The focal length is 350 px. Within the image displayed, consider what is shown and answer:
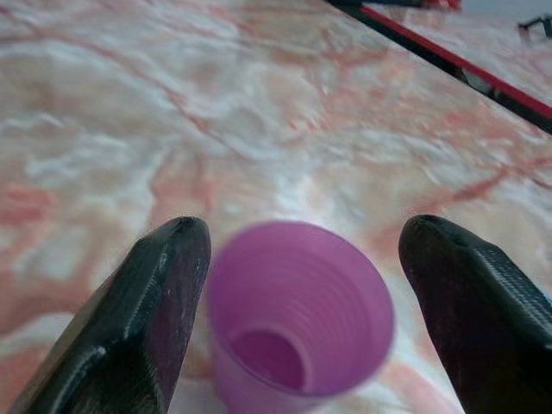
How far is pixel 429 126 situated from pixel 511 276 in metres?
0.461

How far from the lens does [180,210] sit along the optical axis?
268 mm

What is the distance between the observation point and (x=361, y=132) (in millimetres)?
425

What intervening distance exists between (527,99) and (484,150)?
0.358m

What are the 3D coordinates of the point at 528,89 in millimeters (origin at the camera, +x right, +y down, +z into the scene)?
(521, -245, 729)

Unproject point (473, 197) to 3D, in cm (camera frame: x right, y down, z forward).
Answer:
(20.7, -0.9, 37.2)

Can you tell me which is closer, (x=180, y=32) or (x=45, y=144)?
(x=45, y=144)

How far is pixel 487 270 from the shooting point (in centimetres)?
7.0

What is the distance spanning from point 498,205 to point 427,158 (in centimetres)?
9.1

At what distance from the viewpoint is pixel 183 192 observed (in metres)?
0.282

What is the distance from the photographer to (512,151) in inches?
19.02

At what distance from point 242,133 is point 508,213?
29.0cm

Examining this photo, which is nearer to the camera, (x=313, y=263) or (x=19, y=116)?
(x=313, y=263)

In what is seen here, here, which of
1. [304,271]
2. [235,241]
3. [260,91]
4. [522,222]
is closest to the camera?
[235,241]

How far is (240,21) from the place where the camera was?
638 millimetres

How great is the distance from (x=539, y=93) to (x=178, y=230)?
2.894ft

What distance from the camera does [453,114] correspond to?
0.533 m

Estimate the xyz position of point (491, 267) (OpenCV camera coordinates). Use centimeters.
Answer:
(4.3, 1.2, 7.0)

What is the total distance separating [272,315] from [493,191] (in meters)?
0.319

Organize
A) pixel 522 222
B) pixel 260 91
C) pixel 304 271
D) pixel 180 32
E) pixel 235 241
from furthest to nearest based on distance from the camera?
1. pixel 180 32
2. pixel 260 91
3. pixel 522 222
4. pixel 304 271
5. pixel 235 241

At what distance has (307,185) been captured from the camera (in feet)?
1.067

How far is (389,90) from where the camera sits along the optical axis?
0.547m

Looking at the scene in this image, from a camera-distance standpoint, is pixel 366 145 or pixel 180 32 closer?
pixel 366 145
